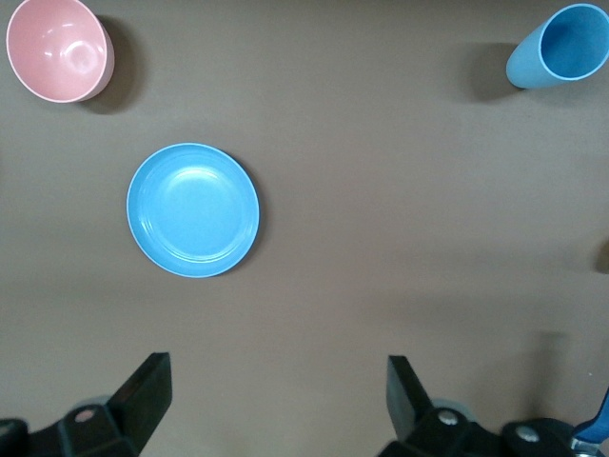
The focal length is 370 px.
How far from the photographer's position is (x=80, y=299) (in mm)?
599

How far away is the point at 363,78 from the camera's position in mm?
513

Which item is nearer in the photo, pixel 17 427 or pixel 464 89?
pixel 17 427

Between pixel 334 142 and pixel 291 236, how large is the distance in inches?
6.00

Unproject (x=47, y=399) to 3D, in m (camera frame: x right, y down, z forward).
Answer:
(-0.452, 0.295, 0.635)

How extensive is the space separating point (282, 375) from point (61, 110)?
0.533m

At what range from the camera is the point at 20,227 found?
1.914ft

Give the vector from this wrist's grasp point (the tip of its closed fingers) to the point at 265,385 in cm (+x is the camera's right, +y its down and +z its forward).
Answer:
(-5.7, 19.6, 44.1)

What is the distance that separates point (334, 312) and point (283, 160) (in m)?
0.246

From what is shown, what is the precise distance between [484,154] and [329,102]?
0.763 ft

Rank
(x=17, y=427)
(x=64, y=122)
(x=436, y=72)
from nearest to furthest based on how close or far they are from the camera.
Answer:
(x=17, y=427), (x=436, y=72), (x=64, y=122)

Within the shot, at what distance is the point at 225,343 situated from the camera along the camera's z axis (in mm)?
596

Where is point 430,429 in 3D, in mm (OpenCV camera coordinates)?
(34, 54, 100)

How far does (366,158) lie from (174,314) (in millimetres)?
389

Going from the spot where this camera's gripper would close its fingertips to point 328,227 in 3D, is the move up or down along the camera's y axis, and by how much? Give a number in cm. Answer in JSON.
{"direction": "up", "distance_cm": 6.4}

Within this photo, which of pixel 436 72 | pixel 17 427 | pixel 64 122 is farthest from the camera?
pixel 64 122

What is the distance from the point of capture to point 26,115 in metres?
0.552

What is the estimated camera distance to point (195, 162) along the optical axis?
0.541 m

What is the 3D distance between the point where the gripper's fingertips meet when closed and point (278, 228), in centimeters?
40.1

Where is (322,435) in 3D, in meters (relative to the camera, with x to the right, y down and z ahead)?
(0.025, 0.345, 0.615)

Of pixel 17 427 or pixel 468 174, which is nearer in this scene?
pixel 17 427

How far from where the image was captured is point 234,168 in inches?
20.97

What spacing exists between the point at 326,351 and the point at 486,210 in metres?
0.324

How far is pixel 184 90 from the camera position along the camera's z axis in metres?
0.532

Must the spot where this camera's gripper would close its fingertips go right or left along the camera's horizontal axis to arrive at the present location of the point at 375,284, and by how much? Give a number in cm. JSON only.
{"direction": "right", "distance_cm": 11.5}

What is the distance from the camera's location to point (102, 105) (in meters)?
0.543

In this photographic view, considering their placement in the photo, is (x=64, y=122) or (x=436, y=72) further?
(x=64, y=122)
